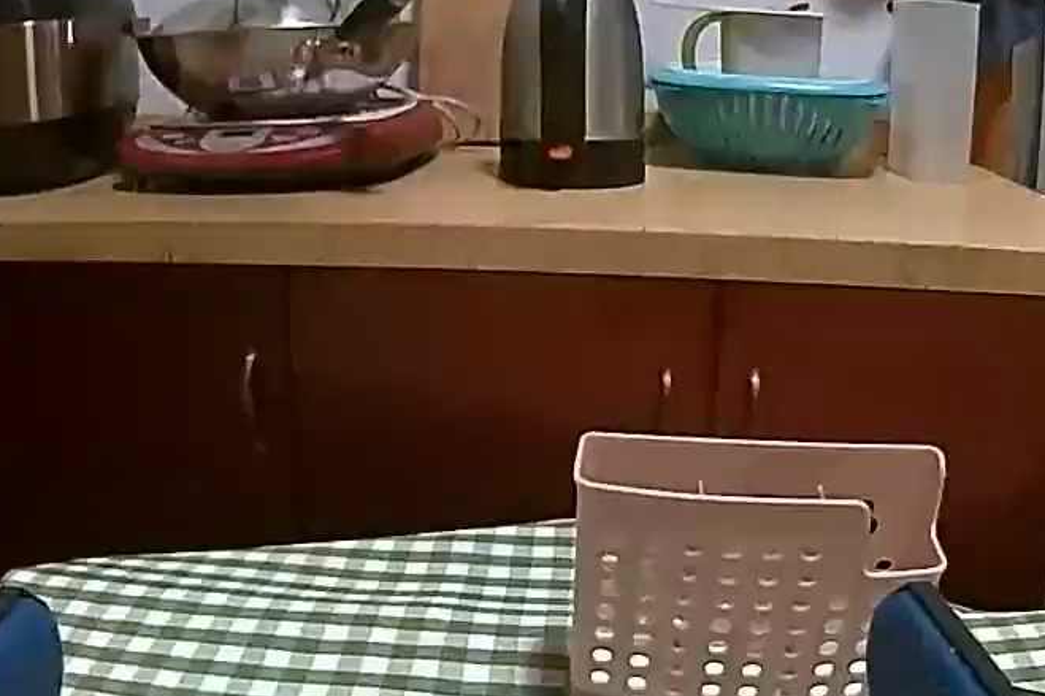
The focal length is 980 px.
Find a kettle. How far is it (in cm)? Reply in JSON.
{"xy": [568, 34], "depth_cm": 87.3}
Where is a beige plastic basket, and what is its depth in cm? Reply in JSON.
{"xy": [736, 571], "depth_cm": 43.2}
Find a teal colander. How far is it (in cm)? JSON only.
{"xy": [736, 119], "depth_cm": 101.6}
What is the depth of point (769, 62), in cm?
106.7
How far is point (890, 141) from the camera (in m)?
1.081
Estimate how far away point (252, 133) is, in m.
0.949
